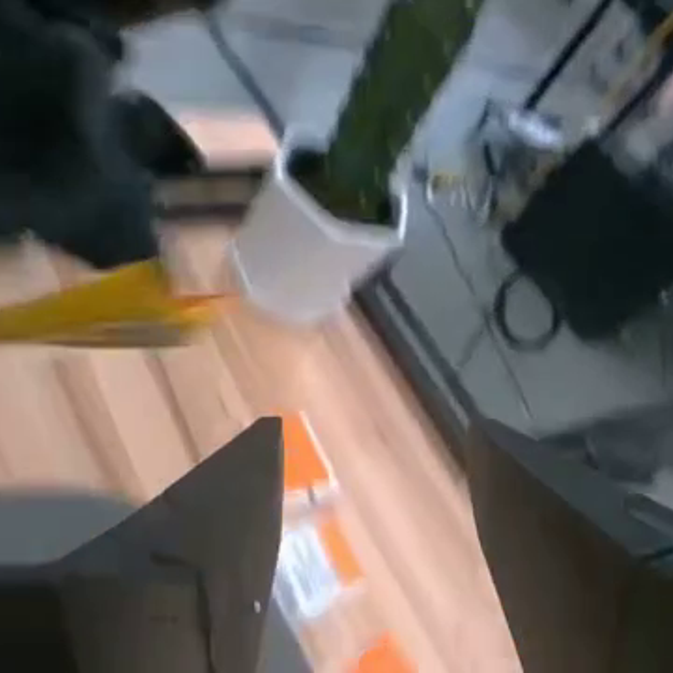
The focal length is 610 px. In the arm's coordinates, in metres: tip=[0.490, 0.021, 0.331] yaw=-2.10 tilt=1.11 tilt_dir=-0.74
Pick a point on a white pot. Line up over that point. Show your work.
White pot: at (305, 255)
Going straight down, the gripper lands: below the image
Gap right in the image ≈ 0.074 m
Gap up in the image ≈ 0.343 m
Image right, in the arm's axes = (cos(yaw), sin(yaw)) = (cos(-2.10), sin(-2.10)) = (-0.505, -0.863)
Image up, in the arm's axes = (-sin(yaw), cos(yaw)) = (0.863, -0.505)
Move = gap right · image right + gap up · image up = 0.074 · (-0.505, -0.863) + 0.343 · (0.863, -0.505) = (0.259, -0.237) m
Target = tip + move = (0.490, 0.021) + (0.259, -0.237) = (0.749, -0.216) m
Distance to move = √(0.259² + (-0.237)²) = 0.351 m
Lined up already (within 0.02 m)? 0.351 ≥ 0.02, so no
